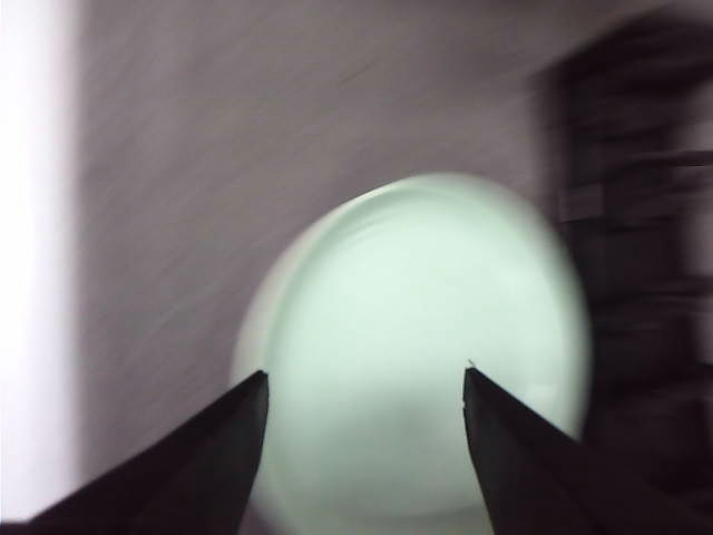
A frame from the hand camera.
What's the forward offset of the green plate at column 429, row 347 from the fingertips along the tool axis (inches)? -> 5.8 in from the fingertips.
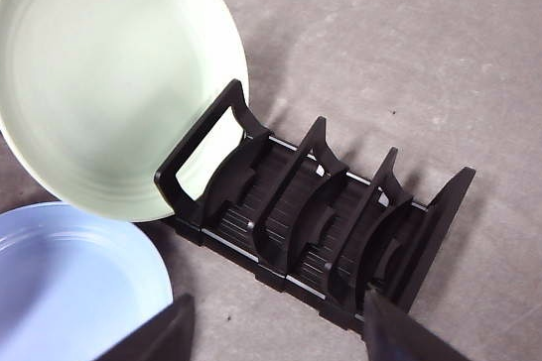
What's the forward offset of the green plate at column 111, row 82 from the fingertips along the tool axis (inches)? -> 8.9 in from the fingertips.
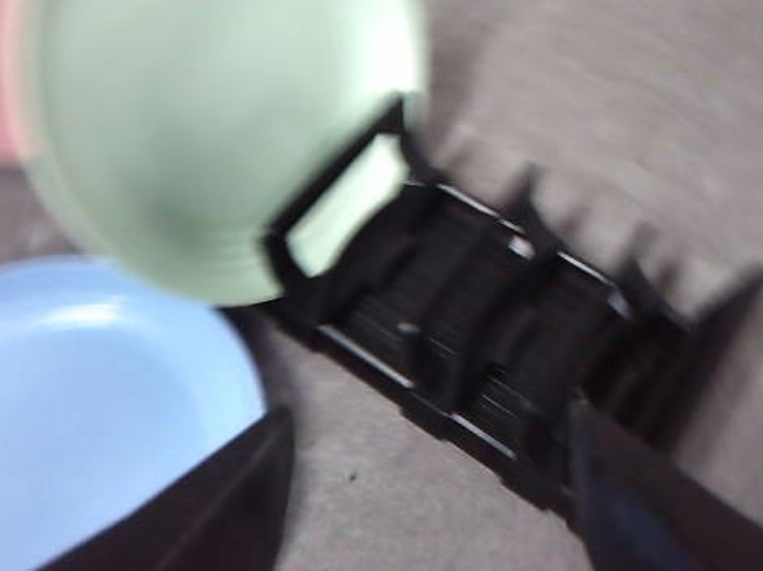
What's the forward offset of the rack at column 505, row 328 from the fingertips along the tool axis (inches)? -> 8.4 in from the fingertips.
